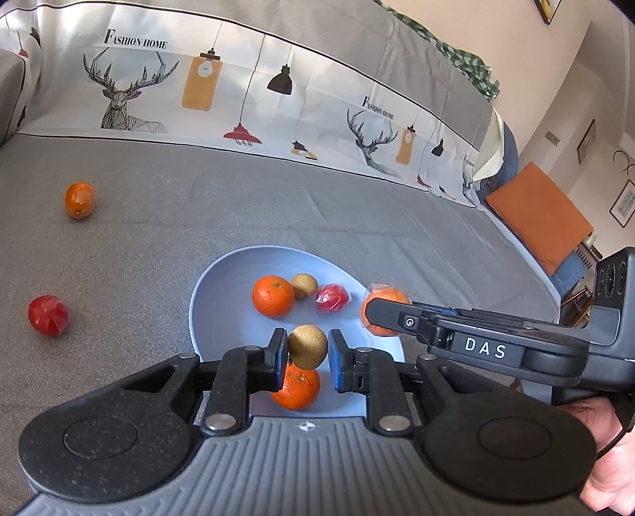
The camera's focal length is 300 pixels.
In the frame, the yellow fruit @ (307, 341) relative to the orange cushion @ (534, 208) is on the left.
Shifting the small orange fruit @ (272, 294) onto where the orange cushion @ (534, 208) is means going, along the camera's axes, 1153 mm right, 305 mm up and 891 mm forward.
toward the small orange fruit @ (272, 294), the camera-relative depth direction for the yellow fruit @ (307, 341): farther
